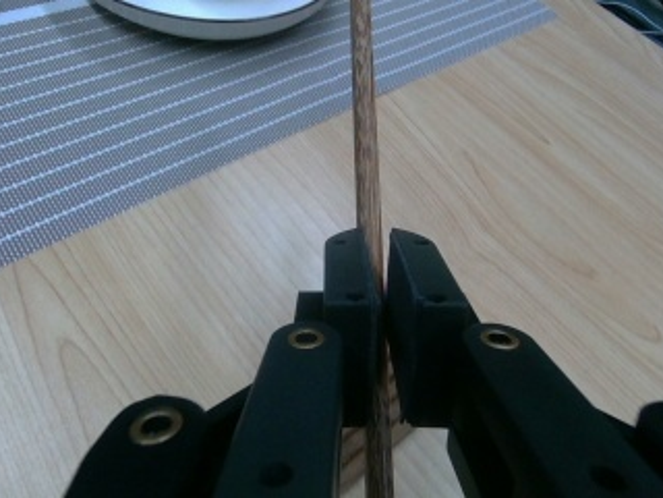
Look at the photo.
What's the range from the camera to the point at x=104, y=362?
about 17.3 centimeters
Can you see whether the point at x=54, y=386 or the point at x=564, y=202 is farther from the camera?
the point at x=564, y=202
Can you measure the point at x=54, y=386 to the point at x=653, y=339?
about 26.8 centimeters
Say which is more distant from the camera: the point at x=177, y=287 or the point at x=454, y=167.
the point at x=454, y=167
